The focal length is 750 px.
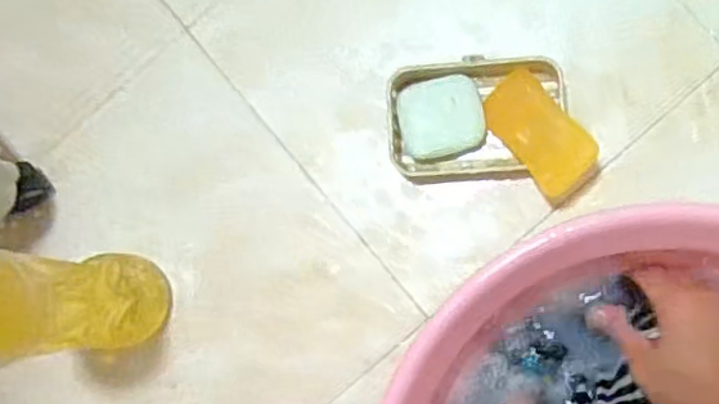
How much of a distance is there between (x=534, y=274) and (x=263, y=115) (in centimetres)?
26.1

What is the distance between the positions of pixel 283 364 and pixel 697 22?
0.40 meters

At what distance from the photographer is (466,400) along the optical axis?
0.49 m

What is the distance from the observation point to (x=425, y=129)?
56.0cm

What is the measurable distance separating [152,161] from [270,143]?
0.10 m

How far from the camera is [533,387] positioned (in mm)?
491

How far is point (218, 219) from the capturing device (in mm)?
609

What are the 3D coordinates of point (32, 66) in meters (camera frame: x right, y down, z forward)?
(-0.253, -0.106, 0.647)

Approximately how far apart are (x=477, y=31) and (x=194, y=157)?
0.24 meters

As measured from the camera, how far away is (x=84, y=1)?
645 mm

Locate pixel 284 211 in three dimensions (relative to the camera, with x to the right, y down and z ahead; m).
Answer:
(-0.054, 0.009, 0.596)

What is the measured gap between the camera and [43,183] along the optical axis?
638 millimetres

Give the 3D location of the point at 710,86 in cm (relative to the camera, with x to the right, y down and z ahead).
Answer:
(25.9, -8.4, 52.7)

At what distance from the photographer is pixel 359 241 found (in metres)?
0.58

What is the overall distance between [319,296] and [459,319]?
16.7cm

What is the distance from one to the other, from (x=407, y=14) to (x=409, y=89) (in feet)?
0.24

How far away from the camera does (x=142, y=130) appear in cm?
62.5

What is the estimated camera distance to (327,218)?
58.8cm
